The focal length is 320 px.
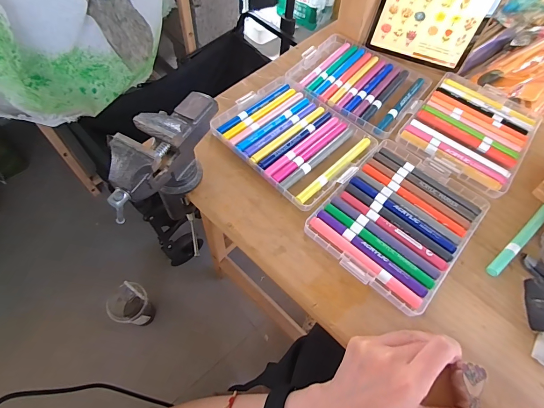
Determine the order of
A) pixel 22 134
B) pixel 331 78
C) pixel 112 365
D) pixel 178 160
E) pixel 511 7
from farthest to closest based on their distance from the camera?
1. pixel 511 7
2. pixel 22 134
3. pixel 112 365
4. pixel 331 78
5. pixel 178 160

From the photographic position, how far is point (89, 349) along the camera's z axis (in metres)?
0.870

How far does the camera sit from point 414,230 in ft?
1.211

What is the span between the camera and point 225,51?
951 millimetres

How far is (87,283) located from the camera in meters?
0.951

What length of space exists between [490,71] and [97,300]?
1480mm

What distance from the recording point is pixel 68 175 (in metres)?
1.041

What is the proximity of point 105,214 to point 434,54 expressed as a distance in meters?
0.994

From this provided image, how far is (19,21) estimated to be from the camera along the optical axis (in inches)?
22.74

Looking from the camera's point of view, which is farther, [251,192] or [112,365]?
[112,365]

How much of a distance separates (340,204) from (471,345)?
190mm

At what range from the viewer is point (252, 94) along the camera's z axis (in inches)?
18.15

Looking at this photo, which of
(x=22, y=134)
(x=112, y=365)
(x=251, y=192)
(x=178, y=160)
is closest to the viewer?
(x=178, y=160)

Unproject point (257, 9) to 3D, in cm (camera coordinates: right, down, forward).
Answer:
(-6.8, -89.9, 147.1)

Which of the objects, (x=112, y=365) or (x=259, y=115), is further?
(x=112, y=365)

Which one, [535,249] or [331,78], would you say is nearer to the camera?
[535,249]

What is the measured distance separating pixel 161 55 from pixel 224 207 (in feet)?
3.968

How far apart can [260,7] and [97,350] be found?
4.945 feet

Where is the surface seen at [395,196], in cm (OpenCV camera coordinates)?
(14.8, -1.0, 38.9)

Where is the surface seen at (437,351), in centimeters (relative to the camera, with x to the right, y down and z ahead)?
(13.2, 11.8, 26.0)

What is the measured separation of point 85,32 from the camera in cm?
67.6

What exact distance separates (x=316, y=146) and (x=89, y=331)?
2.847ft

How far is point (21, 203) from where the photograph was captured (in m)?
0.977
